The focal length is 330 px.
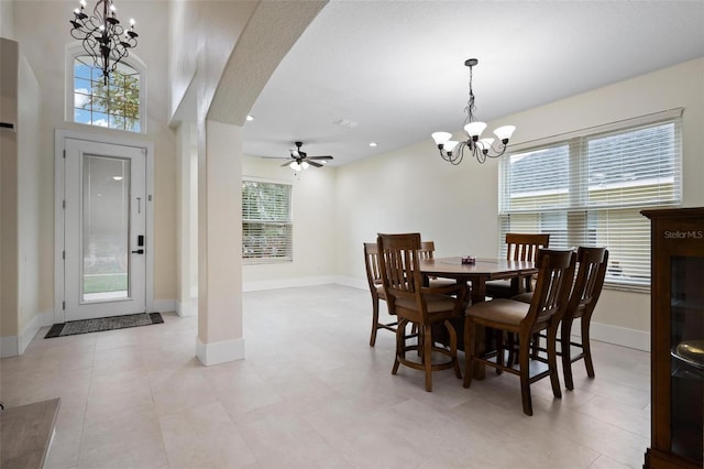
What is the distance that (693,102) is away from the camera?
9.74 ft

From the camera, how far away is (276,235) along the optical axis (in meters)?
7.01

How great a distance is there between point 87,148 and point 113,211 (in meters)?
0.85

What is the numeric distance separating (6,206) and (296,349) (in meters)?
2.95

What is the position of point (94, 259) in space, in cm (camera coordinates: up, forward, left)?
(-32, 430, 336)

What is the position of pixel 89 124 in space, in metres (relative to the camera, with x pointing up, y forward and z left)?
(1.42, 4.30, 3.41)

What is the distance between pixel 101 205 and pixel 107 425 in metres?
3.40

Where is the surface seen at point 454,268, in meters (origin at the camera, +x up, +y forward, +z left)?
(-0.28, 2.75, -0.86)

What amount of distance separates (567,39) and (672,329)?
7.67 feet

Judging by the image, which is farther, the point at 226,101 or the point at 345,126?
the point at 345,126

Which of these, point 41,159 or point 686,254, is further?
point 41,159

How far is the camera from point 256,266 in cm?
664

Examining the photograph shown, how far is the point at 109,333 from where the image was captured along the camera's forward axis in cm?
374

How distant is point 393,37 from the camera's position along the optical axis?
8.69 feet

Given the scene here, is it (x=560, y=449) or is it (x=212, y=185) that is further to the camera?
(x=212, y=185)

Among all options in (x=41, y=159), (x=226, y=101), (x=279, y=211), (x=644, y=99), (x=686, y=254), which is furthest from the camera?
(x=279, y=211)

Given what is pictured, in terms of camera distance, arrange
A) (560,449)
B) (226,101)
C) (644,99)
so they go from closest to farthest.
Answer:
(560,449) < (226,101) < (644,99)

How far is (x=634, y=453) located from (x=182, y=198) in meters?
5.02

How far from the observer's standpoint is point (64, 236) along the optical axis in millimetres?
4078

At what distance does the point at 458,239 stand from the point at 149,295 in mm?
4547

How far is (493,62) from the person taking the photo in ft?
9.71

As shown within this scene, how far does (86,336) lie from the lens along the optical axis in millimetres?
3611

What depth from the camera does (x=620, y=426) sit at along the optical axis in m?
1.91
